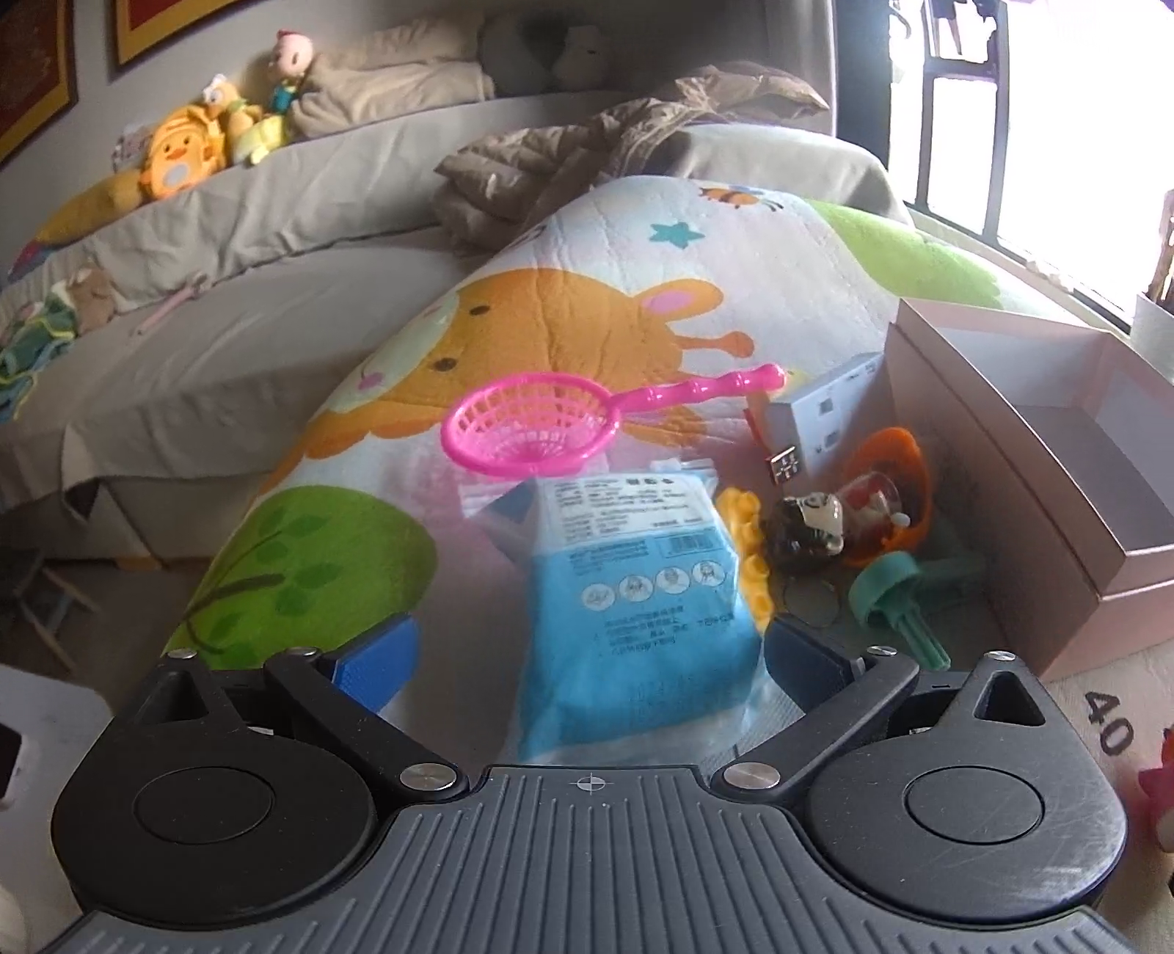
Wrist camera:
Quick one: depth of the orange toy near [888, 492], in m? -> Approx. 0.19 m.
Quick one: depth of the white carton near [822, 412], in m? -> Approx. 0.22 m.
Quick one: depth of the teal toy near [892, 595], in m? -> Approx. 0.16 m.
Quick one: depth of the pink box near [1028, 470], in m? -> Approx. 0.15 m.
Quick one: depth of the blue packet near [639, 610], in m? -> Approx. 0.14 m.
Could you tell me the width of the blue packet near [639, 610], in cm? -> Approx. 6 cm.
